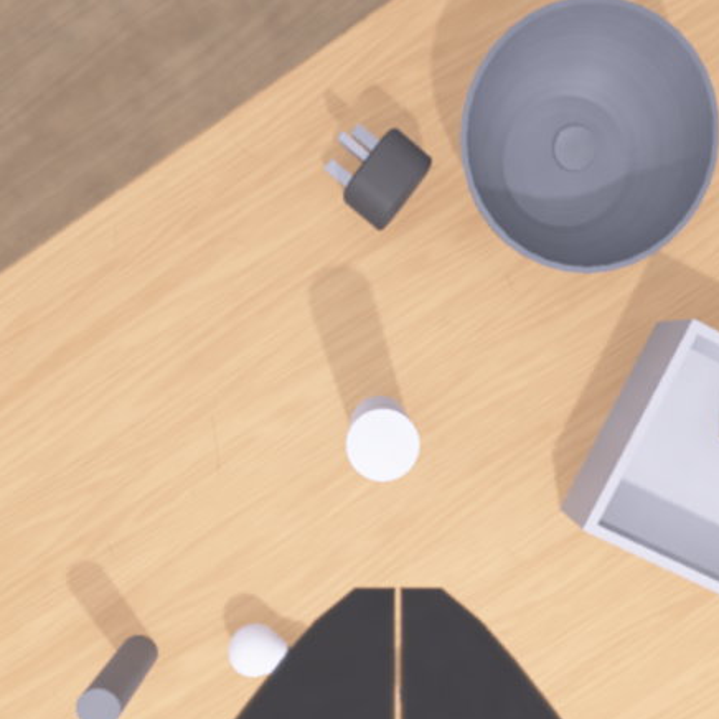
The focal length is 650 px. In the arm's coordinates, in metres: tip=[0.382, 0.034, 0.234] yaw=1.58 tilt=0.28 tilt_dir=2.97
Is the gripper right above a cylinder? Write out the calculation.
Cylinder: at (381, 439)
Spot straight below the gripper: (377, 443)
Offset right in the image ≈ 0.002 m
Offset up in the image ≈ 0.002 m
Image right, in the arm's axes = (cos(yaw), sin(yaw)) = (cos(1.58), sin(1.58)) = (-0.009, 1.000)
Image up, in the arm's axes = (-sin(yaw), cos(yaw)) = (-1.000, -0.009)
Move = offset right × image right + offset up × image up = 0.002 × (-0.009, 1.000) + 0.002 × (-1.000, -0.009) = (-0.002, 0.002) m
Target = tip + move = (0.382, 0.034) + (-0.002, 0.002) = (0.380, 0.036) m
Length of the move = √((-0.002)² + 0.002²) = 0.003 m
Lined up (within 0.02 m)? 0.003 < 0.02, so yes
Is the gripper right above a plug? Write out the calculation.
Plug: at (380, 173)
Spot straight below the gripper: (377, 443)
Offset right in the image ≈ 0.003 m
Offset up in the image ≈ 0.124 m
Image right, in the arm's axes = (cos(yaw), sin(yaw)) = (cos(1.58), sin(1.58)) = (-0.009, 1.000)
Image up, in the arm's axes = (-sin(yaw), cos(yaw)) = (-1.000, -0.009)
Move = offset right × image right + offset up × image up = 0.003 × (-0.009, 1.000) + 0.124 × (-1.000, -0.009) = (-0.124, 0.002) m
Target = tip + move = (0.382, 0.034) + (-0.124, 0.002) = (0.258, 0.036) m
Length of the move = √((-0.124)² + 0.002²) = 0.124 m
Lined up (within 0.02 m)? 0.124 ≥ 0.02, so no
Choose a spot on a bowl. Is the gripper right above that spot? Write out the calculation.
Bowl: at (629, 121)
Spot straight below the gripper: (377, 443)
Offset right in the image ≈ 0.132 m
Offset up in the image ≈ 0.157 m
Image right, in the arm's axes = (cos(yaw), sin(yaw)) = (cos(1.58), sin(1.58)) = (-0.009, 1.000)
Image up, in the arm's axes = (-sin(yaw), cos(yaw)) = (-1.000, -0.009)
Move = offset right × image right + offset up × image up = 0.132 × (-0.009, 1.000) + 0.157 × (-1.000, -0.009) = (-0.158, 0.131) m
Target = tip + move = (0.382, 0.034) + (-0.158, 0.131) = (0.224, 0.165) m
Length of the move = √((-0.158)² + 0.131²) = 0.205 m
Lined up (within 0.02 m)? 0.205 ≥ 0.02, so no
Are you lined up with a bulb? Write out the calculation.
Bulb: at (256, 650)
Spot straight below the gripper: (377, 443)
Offset right in the image ≈ -0.065 m
Offset up in the image ≈ -0.117 m
Image right, in the arm's axes = (cos(yaw), sin(yaw)) = (cos(1.58), sin(1.58)) = (-0.009, 1.000)
Image up, in the arm's axes = (-sin(yaw), cos(yaw)) = (-1.000, -0.009)
Move = offset right × image right + offset up × image up = -0.065 × (-0.009, 1.000) + (-0.117) × (-1.000, -0.009) = (0.118, -0.064) m
Target = tip + move = (0.382, 0.034) + (0.118, -0.064) = (0.500, -0.030) m
Length of the move = √(0.118² + (-0.064)²) = 0.134 m
Lined up (within 0.02 m)? 0.134 ≥ 0.02, so no
